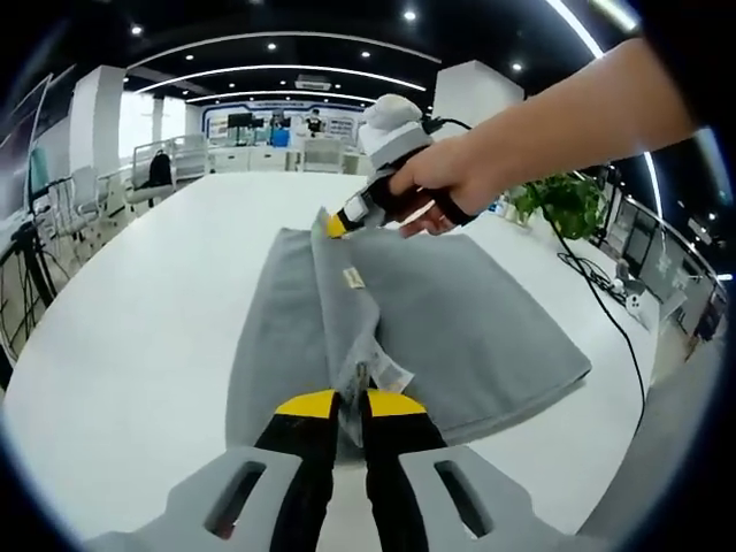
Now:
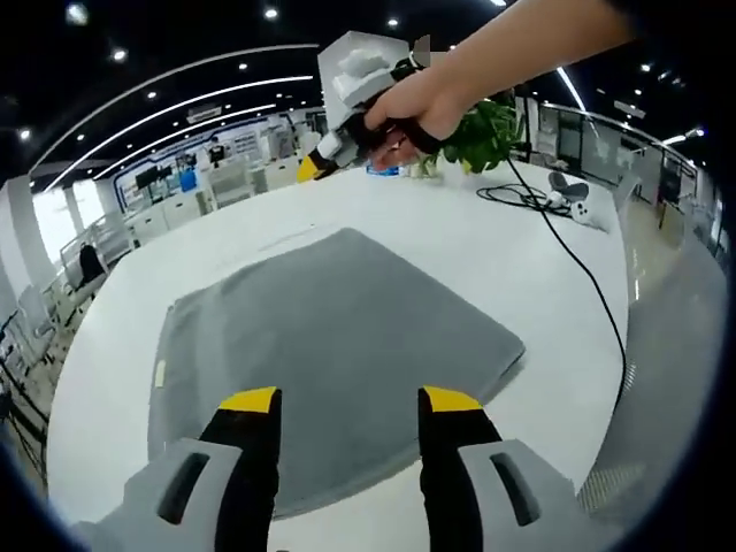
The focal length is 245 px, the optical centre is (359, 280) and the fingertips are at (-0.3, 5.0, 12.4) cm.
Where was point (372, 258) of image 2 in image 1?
[482, 265]
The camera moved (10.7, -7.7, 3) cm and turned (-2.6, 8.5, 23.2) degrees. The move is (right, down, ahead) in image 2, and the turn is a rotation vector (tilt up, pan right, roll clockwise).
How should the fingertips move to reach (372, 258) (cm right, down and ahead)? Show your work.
In image 1: (482, 265)
Lens distortion: too large to triangulate
Estimated depth ≈ 36.7 cm
Right of the camera ≈ 1.8 cm
Down from the camera ≈ -3.4 cm
Offset = (right, down, depth) - fingertips = (1.8, -3.4, 36.7) - (-0.3, 5.0, 12.4) = (2.1, -8.4, 24.3) cm
Would the fingertips close on that exact spot? no
